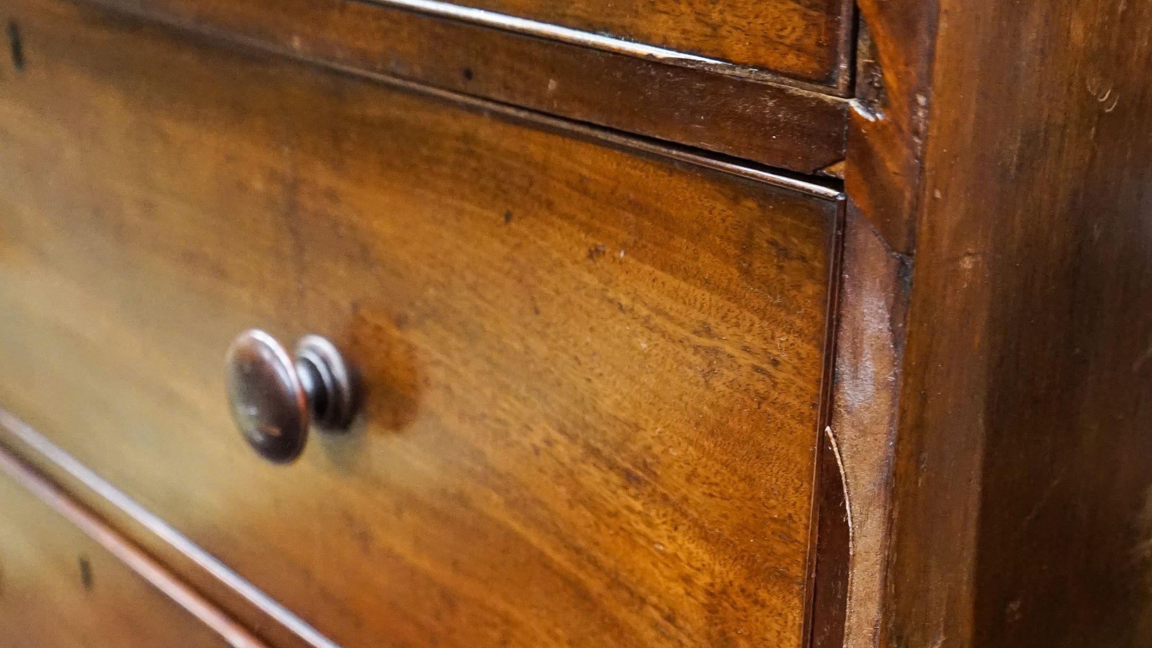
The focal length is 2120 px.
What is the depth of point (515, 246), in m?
0.723
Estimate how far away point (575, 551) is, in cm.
73.8
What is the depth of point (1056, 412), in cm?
70.7
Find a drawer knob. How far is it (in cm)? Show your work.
Pixel: (287, 392)
Edge pixels: (230, 388), (354, 400)
Size in pixels = √((354 − 230)² + (400 − 388)²) = 125 px
Actual size ≈ 4.7 cm
Depth = focal length × actual size / size in pixels = 2120 × 4.7 / 125 = 79.7 cm
